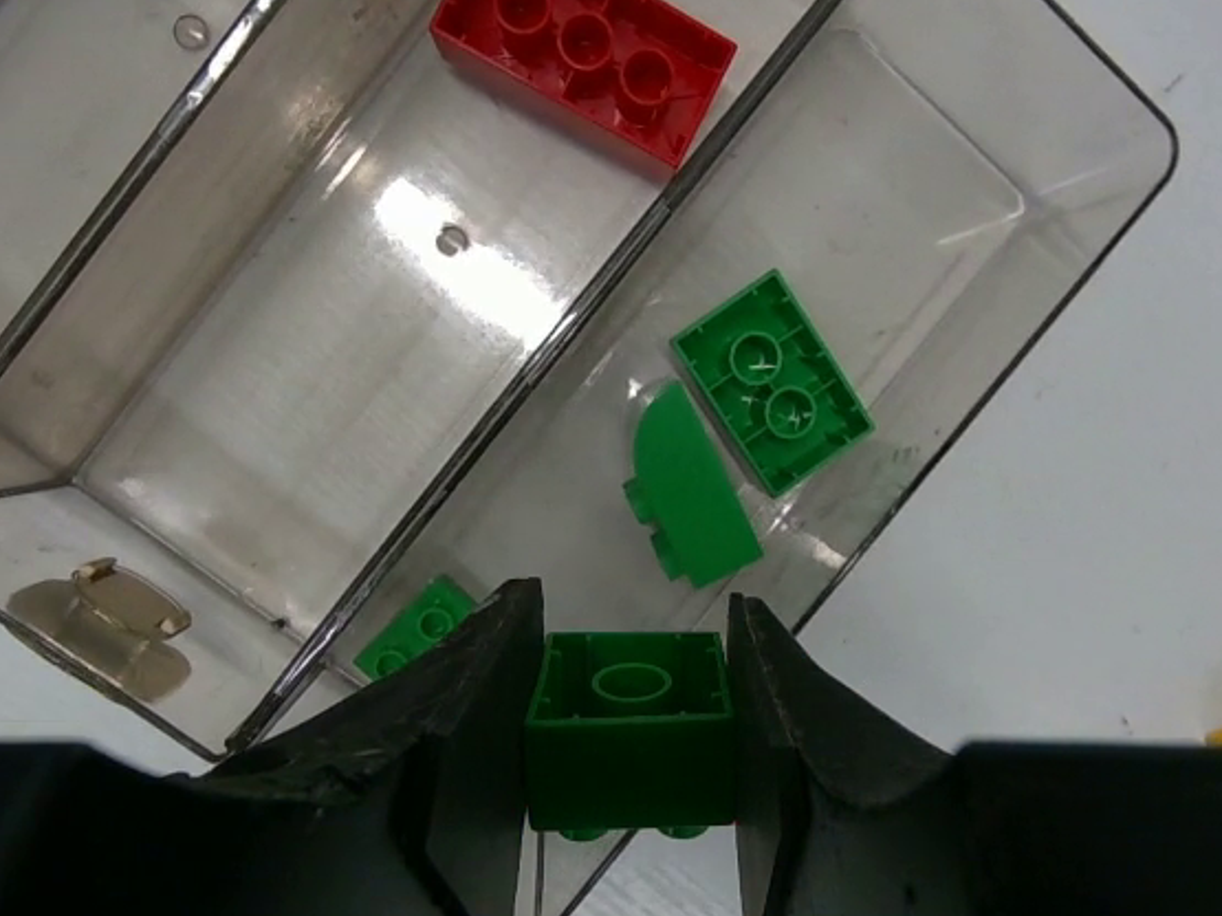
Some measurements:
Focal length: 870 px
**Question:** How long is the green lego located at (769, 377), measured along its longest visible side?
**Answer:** Around 4.7 centimeters, longest side.

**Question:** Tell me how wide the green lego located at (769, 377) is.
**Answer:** About 3.1 centimeters.

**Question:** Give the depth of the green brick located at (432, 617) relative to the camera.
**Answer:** It's roughly 22.8 centimeters from the lens.

